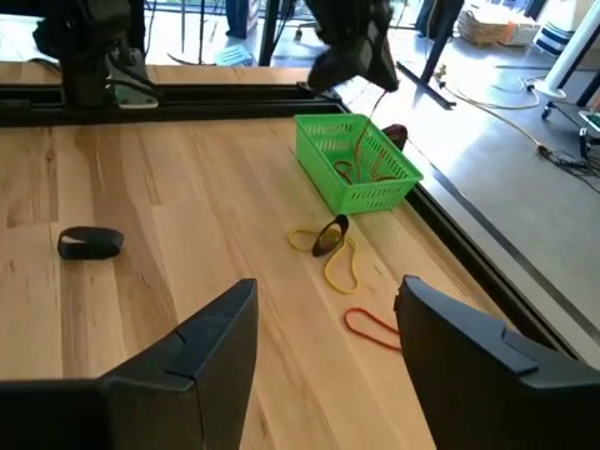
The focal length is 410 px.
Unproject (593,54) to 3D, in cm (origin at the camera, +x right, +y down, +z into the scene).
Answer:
(263.7, -153.6, 365.7)

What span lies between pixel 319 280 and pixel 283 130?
0.285 m

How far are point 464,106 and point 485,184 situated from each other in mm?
1046

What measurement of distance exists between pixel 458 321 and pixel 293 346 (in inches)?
11.20

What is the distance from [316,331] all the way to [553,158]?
2958mm

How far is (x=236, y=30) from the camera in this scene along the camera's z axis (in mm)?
3109

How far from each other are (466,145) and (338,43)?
2526mm

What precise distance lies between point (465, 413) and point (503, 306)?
0.404m

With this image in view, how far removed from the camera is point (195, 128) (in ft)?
1.856

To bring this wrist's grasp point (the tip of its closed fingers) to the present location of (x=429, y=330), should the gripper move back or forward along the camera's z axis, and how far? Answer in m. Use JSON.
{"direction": "back", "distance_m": 0.025}

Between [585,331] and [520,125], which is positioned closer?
[585,331]

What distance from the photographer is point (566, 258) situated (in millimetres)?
1970

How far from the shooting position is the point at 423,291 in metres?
0.093

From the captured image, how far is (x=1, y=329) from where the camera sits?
30.4 centimetres

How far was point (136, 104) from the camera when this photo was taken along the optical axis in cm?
53.7

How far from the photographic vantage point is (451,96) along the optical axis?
3183 millimetres

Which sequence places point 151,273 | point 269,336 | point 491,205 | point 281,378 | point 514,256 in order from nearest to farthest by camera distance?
point 281,378
point 269,336
point 151,273
point 514,256
point 491,205

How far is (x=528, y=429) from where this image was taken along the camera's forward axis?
55 millimetres

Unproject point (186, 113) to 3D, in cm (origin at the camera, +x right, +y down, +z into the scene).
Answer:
(-15.9, -15.8, 56.9)

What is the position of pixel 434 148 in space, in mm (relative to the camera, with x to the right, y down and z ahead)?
(834, -477, 2531)

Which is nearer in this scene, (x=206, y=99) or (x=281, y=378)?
(x=281, y=378)

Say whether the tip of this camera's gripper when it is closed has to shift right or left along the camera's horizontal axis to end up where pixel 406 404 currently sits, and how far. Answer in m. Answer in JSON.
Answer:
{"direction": "right", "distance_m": 0.078}

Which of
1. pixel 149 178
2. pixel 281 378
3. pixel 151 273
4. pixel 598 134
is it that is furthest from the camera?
pixel 598 134

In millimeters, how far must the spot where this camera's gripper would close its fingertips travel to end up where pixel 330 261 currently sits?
321

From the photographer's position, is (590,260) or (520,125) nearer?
(590,260)

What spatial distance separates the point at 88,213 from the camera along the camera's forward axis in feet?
1.341

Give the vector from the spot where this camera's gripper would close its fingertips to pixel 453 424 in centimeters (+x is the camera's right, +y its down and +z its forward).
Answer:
(2.0, 1.9, -3.3)
